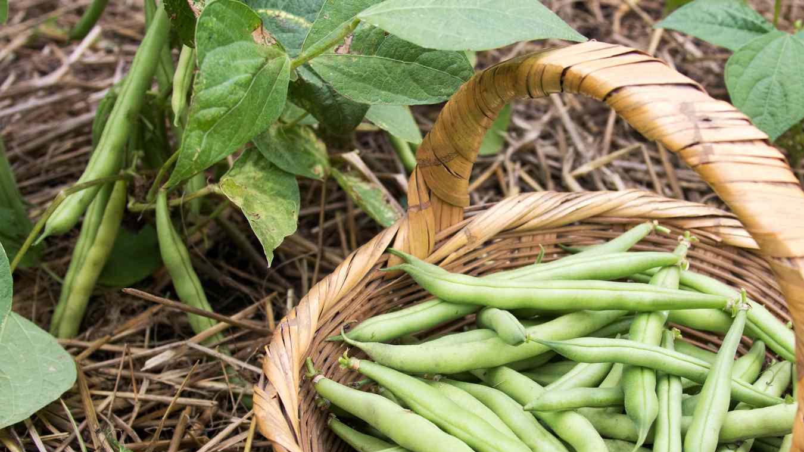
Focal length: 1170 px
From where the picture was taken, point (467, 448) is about 42.8 cm away.
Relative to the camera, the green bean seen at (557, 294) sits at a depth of 47.5 cm.
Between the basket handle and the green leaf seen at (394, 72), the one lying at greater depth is the green leaf.
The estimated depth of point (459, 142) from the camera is 48.1 cm.
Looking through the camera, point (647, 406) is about 43.6 cm away.
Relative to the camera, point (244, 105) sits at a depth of 44.9 cm.
